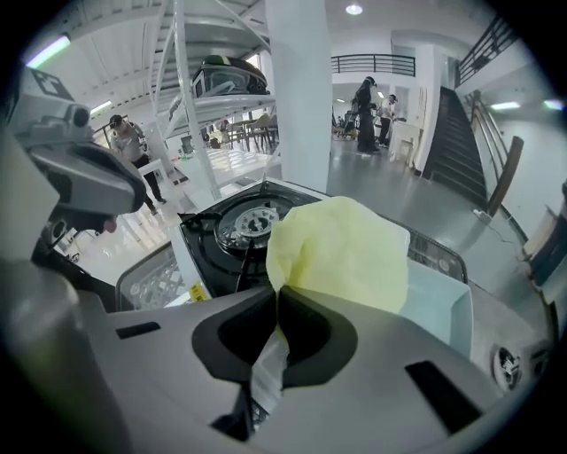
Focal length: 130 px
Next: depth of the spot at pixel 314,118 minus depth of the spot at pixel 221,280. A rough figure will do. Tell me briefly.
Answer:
Around 47 cm deeper.
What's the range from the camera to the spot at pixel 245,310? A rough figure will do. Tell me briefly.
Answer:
7 cm from the camera.
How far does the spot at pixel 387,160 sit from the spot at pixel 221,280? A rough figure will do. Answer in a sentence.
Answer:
The distance is about 312 cm.
